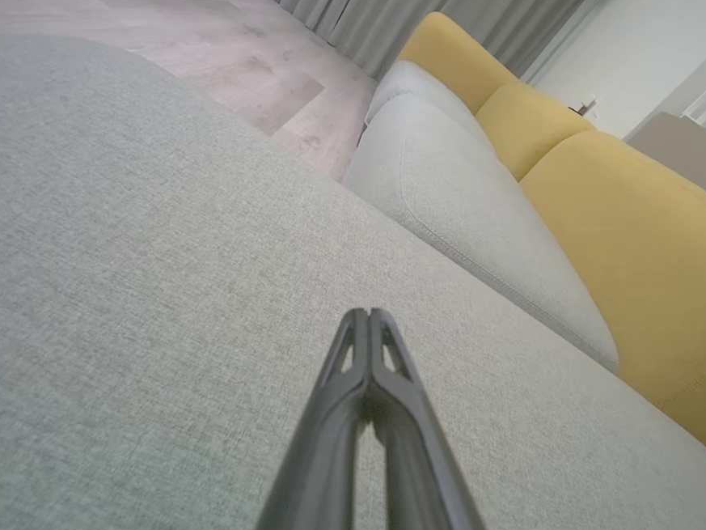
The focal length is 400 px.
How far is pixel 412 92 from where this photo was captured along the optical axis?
1536 millimetres

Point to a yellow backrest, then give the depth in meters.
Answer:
(659, 252), 0.826 meters

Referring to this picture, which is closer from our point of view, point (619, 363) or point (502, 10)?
point (619, 363)

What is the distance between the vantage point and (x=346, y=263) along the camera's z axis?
27.5 cm

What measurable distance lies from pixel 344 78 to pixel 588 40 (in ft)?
5.308

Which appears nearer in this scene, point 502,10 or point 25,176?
point 25,176

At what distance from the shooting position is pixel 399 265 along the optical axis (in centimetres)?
32.1

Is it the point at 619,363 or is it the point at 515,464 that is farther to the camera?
the point at 619,363

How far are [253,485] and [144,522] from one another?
0.036 metres

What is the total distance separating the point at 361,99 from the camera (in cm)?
249.7

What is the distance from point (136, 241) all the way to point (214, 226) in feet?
0.152

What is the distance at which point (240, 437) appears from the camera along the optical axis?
0.147 metres

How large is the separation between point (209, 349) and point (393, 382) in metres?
0.114

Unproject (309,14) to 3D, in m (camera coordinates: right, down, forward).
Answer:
(-0.344, -1.986, 3.230)

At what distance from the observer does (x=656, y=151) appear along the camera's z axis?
1.471 metres

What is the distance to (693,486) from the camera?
0.346m

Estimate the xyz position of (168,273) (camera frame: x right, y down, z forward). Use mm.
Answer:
(-85, 4, 184)

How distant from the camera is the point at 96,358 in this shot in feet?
0.459
